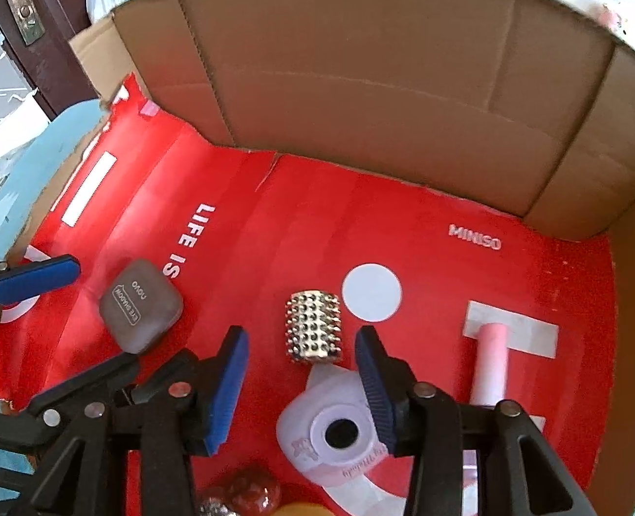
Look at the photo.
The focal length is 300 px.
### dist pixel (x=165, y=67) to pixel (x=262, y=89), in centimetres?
~7.4 cm.

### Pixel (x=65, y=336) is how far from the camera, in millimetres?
~139 mm.

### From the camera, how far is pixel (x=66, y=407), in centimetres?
~6.9 cm.

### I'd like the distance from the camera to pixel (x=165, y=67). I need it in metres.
~0.152 m.

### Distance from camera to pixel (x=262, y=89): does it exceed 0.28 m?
No.

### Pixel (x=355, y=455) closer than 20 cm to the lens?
Yes.

